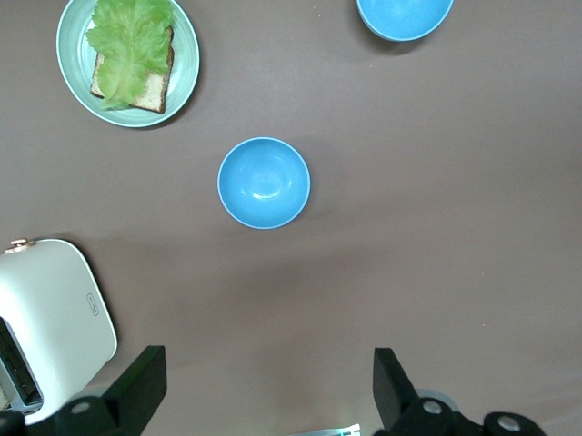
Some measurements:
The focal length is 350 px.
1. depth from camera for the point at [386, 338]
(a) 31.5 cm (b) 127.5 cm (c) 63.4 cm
c
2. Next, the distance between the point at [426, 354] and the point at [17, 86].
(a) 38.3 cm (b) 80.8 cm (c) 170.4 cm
b
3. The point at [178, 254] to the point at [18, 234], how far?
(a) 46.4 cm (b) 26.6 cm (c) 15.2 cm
b
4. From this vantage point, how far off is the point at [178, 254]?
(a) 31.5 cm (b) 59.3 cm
b
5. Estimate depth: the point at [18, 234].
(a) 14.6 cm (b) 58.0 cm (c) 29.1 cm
b
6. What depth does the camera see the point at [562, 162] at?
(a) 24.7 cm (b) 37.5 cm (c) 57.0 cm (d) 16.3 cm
c
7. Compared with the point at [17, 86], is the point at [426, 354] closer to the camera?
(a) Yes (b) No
b
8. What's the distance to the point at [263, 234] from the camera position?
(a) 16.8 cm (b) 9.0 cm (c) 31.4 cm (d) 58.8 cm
d
